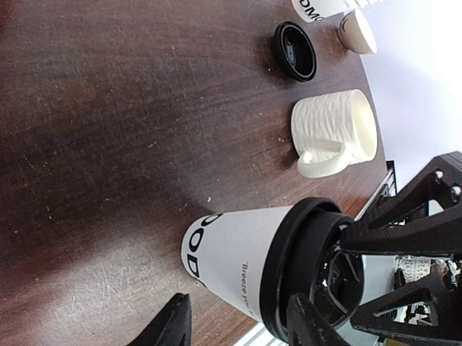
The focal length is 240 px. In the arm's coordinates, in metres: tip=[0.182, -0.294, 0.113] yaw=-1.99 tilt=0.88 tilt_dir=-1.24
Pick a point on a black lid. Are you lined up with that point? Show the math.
Black lid: pixel (292, 48)
Going straight down, the gripper lands at: (149, 261)
Error right in the image ≈ 0.177 m
Error up in the image ≈ 0.269 m
Image right, in the arm's axes = (cos(yaw), sin(yaw)) = (cos(-1.99), sin(-1.99)) = (-0.407, -0.913)
Image up, in the arm's axes = (-sin(yaw), cos(yaw)) = (0.913, -0.407)
Move = error right * image right + error up * image up = 0.177 * (-0.407, -0.913) + 0.269 * (0.913, -0.407) = (0.174, -0.271) m
Goal = tip + move = (0.182, -0.294) + (0.174, -0.271) = (0.356, -0.565) m
Distance to move = sqrt(0.174^2 + (-0.271)^2) = 0.322 m
Lined up (within 0.02 m)? 0.322 >= 0.02, so no
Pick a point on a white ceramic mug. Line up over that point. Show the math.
White ceramic mug: pixel (334, 127)
Going straight down, the gripper lands at: (149, 261)
Error right in the image ≈ 0.173 m
Error up in the image ≈ 0.132 m
Image right, in the arm's axes = (cos(yaw), sin(yaw)) = (cos(-1.99), sin(-1.99)) = (-0.407, -0.913)
Image up, in the arm's axes = (-sin(yaw), cos(yaw)) = (0.913, -0.407)
Move = error right * image right + error up * image up = 0.173 * (-0.407, -0.913) + 0.132 * (0.913, -0.407) = (0.050, -0.212) m
Goal = tip + move = (0.182, -0.294) + (0.050, -0.212) = (0.232, -0.506) m
Distance to move = sqrt(0.050^2 + (-0.212)^2) = 0.218 m
Already lined up (within 0.02 m)? 0.218 >= 0.02, so no
